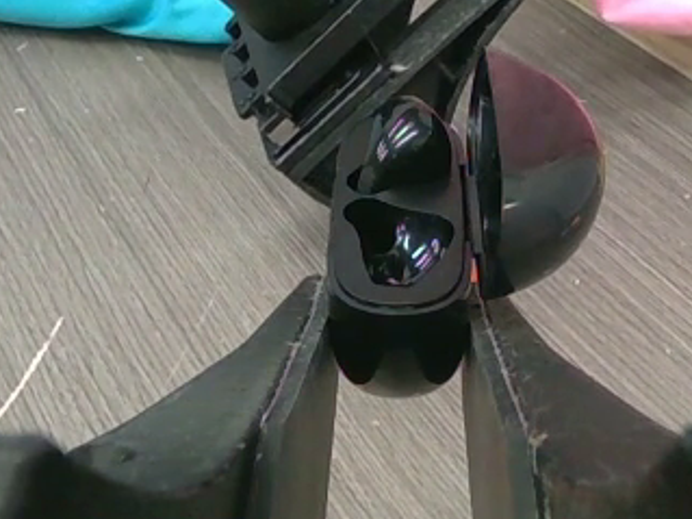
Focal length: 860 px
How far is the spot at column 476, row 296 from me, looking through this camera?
approx. 122 mm
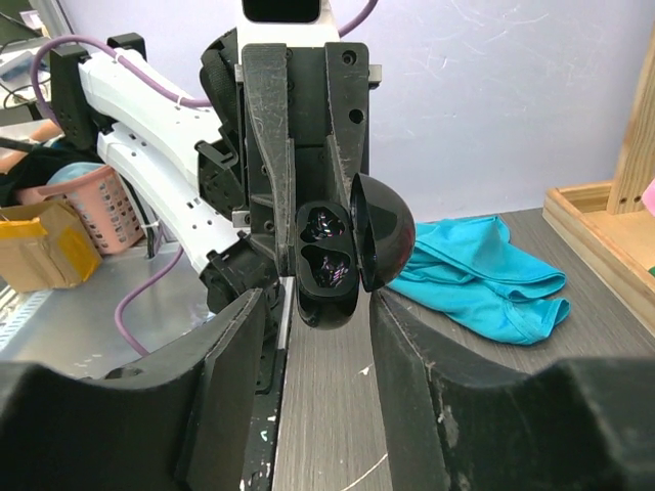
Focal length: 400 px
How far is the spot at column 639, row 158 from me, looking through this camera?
approx. 590 mm
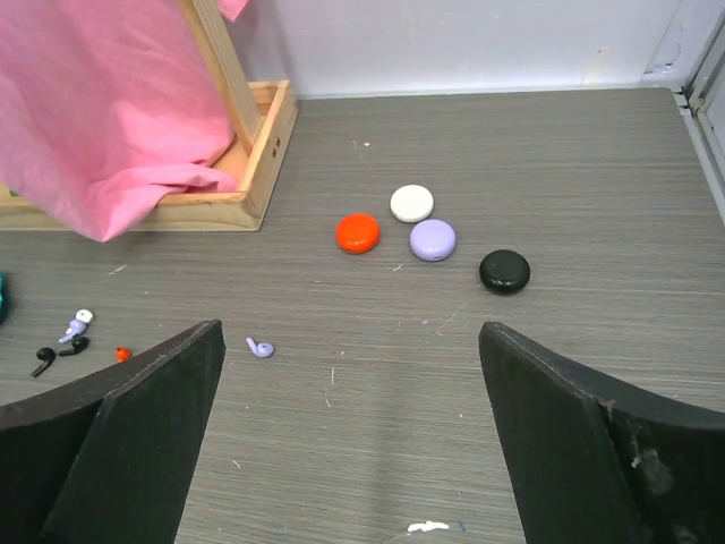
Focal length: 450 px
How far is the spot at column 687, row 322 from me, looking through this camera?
approx. 404 mm
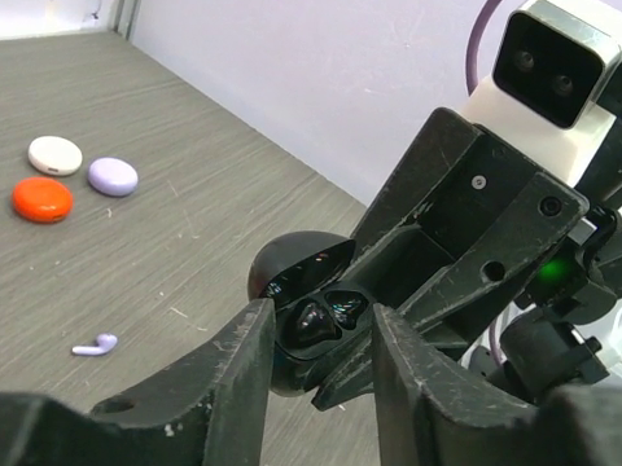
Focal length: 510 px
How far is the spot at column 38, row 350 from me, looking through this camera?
approx. 376 mm
